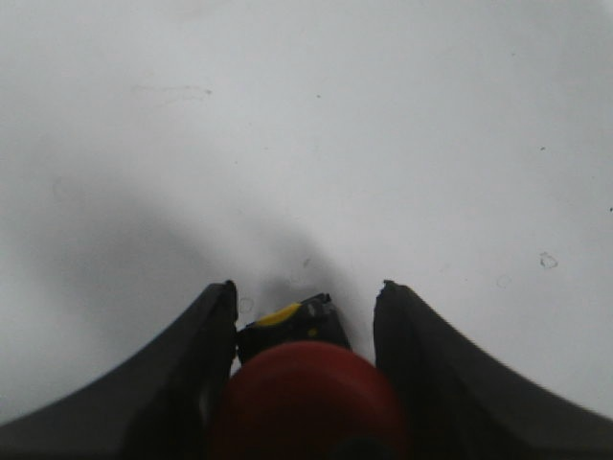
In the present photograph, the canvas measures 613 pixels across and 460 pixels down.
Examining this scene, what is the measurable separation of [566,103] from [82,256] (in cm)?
20.0

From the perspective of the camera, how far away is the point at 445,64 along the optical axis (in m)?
0.187

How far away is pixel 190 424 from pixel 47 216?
9.0 cm

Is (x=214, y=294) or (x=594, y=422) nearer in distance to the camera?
(x=594, y=422)

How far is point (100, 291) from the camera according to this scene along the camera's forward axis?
14.9cm

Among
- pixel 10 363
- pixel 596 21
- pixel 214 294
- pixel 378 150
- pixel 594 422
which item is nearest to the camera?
pixel 594 422

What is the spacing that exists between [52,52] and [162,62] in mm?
32

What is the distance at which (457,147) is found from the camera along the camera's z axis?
0.616ft

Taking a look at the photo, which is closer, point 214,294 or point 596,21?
point 214,294

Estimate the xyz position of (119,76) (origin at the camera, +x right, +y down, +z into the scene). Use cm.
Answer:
(-6.0, -4.3, 15.2)

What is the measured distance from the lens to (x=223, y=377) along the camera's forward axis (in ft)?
0.372

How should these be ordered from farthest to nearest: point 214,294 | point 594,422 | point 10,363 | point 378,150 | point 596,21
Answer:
point 596,21 > point 378,150 > point 10,363 > point 214,294 > point 594,422

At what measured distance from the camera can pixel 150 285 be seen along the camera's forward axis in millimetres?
153

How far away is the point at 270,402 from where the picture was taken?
100mm

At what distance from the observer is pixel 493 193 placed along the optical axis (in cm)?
19.2

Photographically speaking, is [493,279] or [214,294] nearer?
[214,294]

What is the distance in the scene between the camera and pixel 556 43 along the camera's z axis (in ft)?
0.668

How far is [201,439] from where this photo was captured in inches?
3.72

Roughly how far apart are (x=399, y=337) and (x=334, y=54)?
0.357ft

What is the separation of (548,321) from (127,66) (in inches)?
7.48

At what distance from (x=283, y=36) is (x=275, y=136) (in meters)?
0.036

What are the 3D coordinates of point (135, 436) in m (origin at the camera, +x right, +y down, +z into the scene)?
(-0.023, 0.030, 0.063)

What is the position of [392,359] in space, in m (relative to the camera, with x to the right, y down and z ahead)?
(0.021, 0.037, 0.115)
